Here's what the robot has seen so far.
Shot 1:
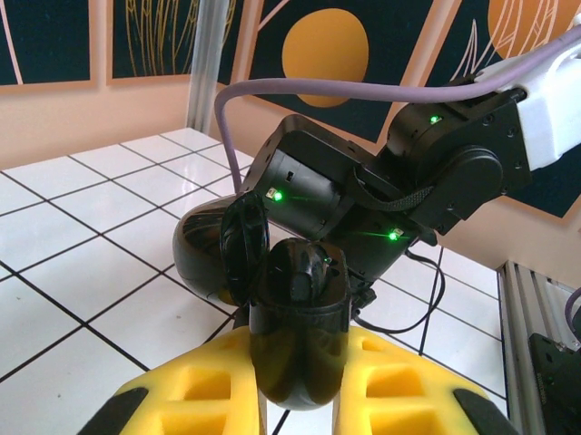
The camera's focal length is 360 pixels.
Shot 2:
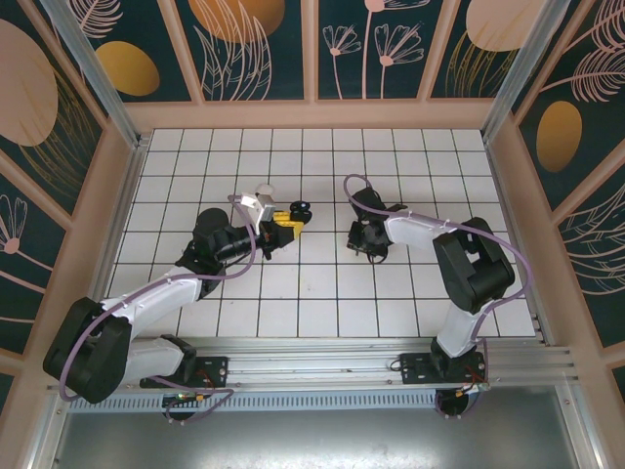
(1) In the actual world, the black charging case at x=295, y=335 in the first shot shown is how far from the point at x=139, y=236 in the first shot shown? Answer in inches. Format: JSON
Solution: {"result_in": 17.3}
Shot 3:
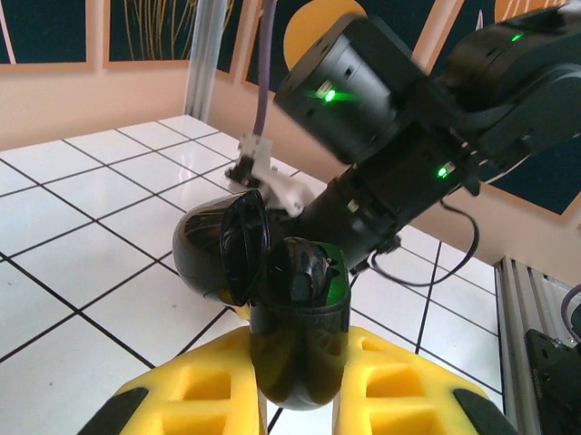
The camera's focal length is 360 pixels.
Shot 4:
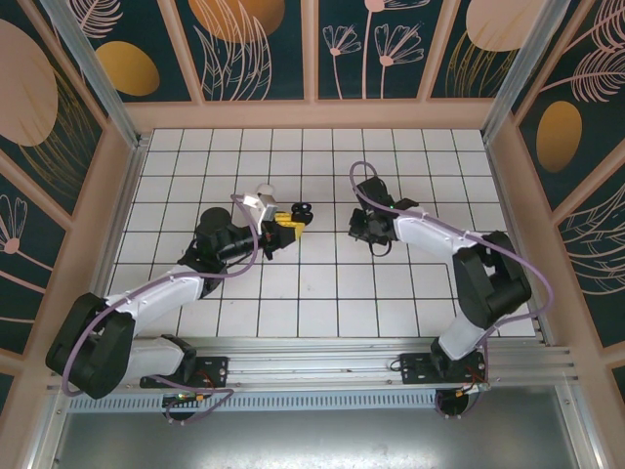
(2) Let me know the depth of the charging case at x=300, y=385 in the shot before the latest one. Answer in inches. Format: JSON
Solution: {"result_in": 2.7}
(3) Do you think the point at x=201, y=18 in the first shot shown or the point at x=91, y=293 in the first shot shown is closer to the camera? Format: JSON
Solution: {"result": "point at x=91, y=293 in the first shot shown"}
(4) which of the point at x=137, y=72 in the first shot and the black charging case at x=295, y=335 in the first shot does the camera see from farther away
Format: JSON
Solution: {"result": "point at x=137, y=72 in the first shot"}
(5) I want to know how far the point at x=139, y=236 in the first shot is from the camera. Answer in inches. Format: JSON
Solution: {"result_in": 18.1}
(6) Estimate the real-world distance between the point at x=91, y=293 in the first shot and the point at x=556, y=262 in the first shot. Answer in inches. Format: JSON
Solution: {"result_in": 29.3}
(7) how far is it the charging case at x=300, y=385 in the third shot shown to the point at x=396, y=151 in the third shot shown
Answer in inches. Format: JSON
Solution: {"result_in": 7.1}
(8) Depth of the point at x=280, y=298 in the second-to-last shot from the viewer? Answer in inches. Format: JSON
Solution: {"result_in": 2.6}
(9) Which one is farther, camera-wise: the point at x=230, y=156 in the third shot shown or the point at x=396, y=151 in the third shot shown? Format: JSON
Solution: {"result": "point at x=230, y=156 in the third shot shown"}
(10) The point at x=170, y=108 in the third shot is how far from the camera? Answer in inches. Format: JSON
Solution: {"result_in": 30.7}
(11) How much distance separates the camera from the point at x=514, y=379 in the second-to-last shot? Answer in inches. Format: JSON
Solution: {"result_in": 16.3}
